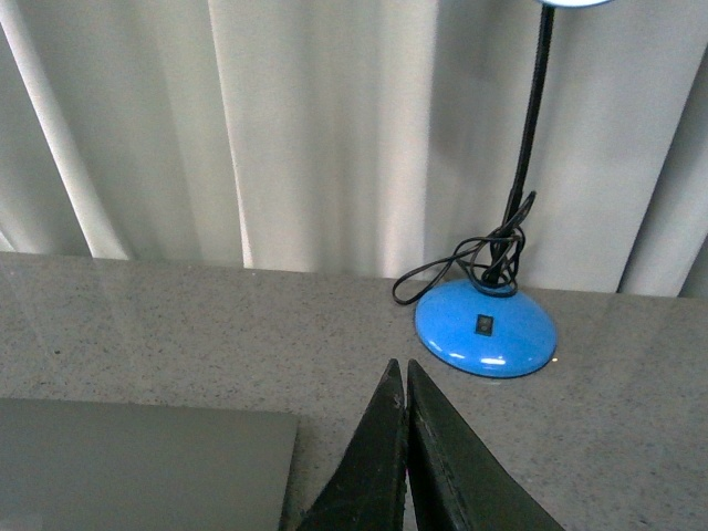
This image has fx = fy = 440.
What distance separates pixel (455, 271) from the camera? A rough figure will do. 20 in.
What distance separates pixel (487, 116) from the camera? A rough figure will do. 17 in.
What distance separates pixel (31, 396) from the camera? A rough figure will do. 14 in.
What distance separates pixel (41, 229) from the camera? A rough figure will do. 21 in.
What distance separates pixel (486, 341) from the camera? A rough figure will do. 16 in.
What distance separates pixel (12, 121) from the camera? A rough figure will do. 18 in.
